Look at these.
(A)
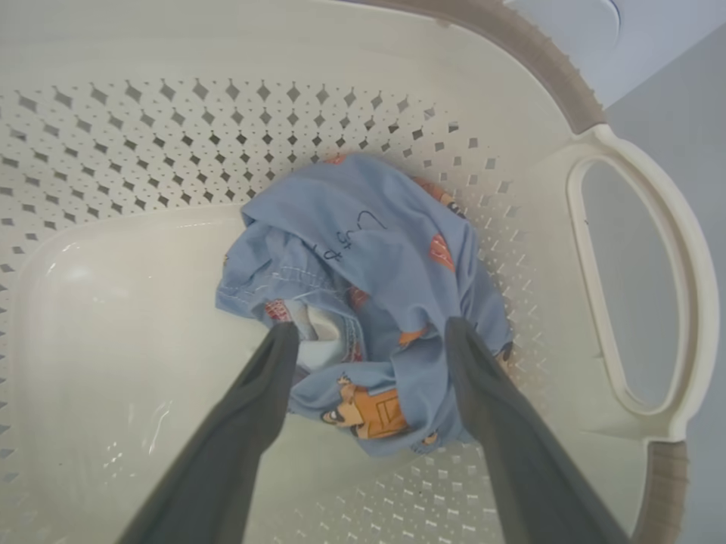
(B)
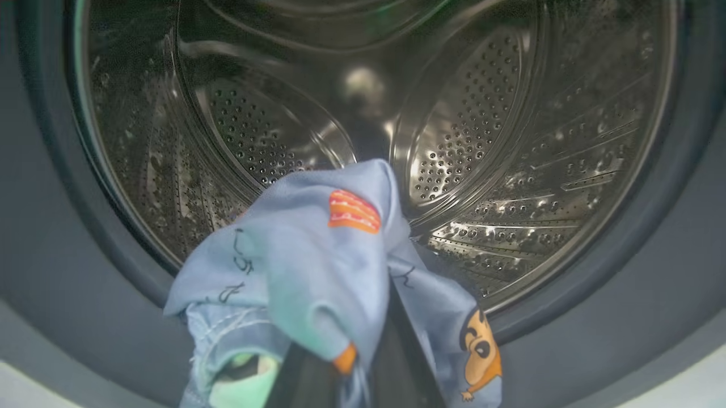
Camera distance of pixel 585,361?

around 132 mm

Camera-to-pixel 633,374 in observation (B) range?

around 114 mm

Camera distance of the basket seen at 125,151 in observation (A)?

around 167 mm

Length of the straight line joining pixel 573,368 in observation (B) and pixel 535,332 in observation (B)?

around 29 mm

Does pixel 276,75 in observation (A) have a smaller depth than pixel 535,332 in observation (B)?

yes

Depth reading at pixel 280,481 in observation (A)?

around 210 mm

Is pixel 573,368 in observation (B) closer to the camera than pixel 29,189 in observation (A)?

yes

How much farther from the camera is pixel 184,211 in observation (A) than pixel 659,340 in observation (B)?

110 mm

